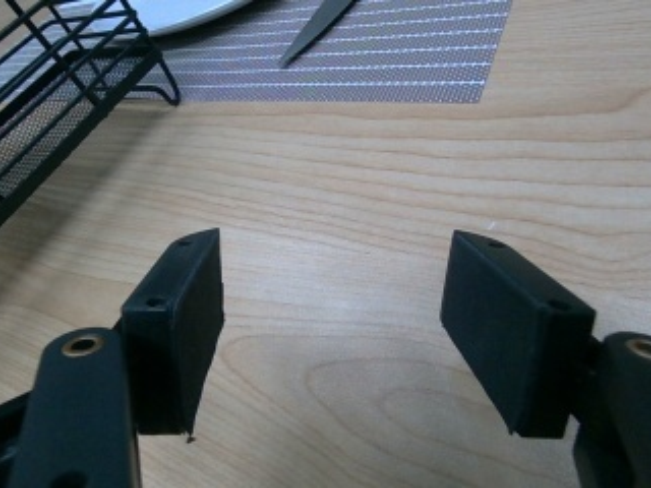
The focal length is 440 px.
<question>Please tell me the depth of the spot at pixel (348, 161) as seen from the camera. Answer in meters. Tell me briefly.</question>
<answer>Roughly 0.176m from the viewpoint.</answer>
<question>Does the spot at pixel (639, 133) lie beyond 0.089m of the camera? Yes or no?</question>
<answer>Yes</answer>
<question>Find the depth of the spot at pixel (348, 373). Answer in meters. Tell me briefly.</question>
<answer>Roughly 0.125m from the viewpoint.</answer>
